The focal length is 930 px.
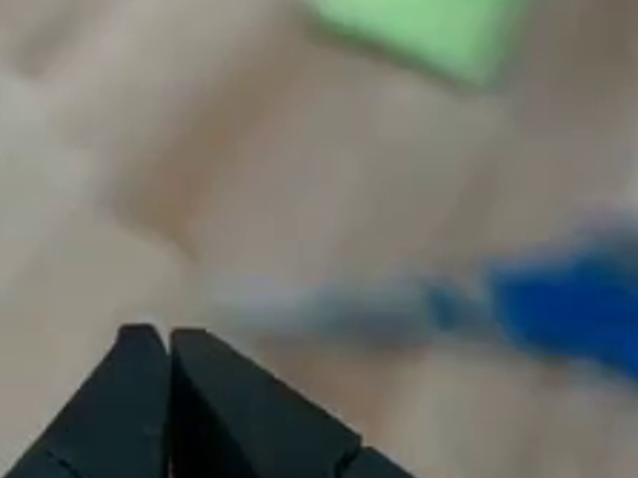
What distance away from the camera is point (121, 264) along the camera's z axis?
31.2 centimetres

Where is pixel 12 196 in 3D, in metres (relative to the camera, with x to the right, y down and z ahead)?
(-0.110, -0.016, 0.323)

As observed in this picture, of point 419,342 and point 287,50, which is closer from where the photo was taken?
point 419,342

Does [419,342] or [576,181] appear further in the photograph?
[576,181]

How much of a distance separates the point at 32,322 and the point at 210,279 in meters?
0.062

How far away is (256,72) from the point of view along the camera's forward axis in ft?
1.271

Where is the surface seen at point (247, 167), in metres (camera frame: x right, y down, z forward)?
(-0.028, -0.027, 0.353)

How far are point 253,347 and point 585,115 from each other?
7.11 inches

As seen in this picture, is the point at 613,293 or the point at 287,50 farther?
the point at 287,50

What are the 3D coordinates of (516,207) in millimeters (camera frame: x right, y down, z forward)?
(69, -12, 363)

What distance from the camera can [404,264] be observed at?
33.5cm

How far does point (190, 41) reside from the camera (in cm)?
39.3

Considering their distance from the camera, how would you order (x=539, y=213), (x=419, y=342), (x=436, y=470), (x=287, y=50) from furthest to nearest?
(x=287, y=50), (x=539, y=213), (x=419, y=342), (x=436, y=470)

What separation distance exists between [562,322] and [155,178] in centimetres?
14.4

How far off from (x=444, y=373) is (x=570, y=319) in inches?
1.75

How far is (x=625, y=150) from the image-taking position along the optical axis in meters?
0.393

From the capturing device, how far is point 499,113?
395mm

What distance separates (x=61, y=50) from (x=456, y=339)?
7.70 inches

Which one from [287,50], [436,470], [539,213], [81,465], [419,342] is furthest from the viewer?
[287,50]

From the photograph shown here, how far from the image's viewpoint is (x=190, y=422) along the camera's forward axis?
0.087 m

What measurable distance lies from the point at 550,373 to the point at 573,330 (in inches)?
0.61

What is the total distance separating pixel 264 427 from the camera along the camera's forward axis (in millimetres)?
80

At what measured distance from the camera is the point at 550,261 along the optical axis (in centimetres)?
34.0
